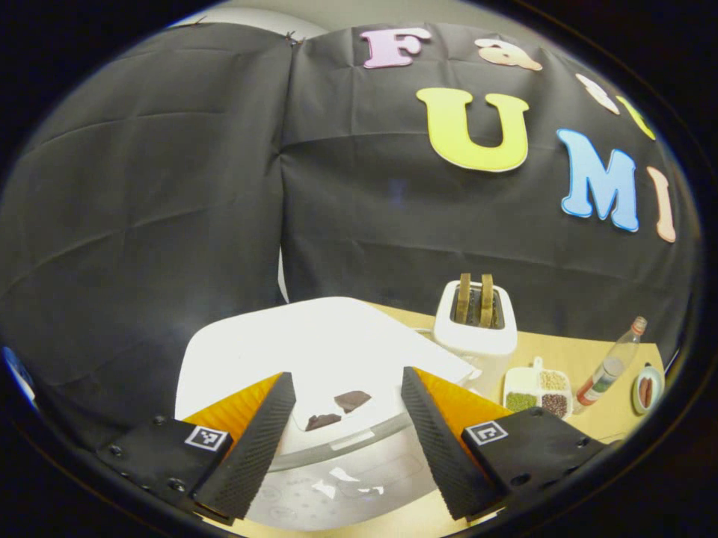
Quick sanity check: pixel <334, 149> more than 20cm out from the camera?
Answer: Yep
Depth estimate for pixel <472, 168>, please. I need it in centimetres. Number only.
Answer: 46.4
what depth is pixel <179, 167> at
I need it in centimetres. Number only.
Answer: 38.1
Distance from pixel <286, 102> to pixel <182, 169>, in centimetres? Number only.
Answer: 42.3
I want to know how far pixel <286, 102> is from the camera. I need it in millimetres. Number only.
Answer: 559
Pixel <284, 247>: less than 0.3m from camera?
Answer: Nope
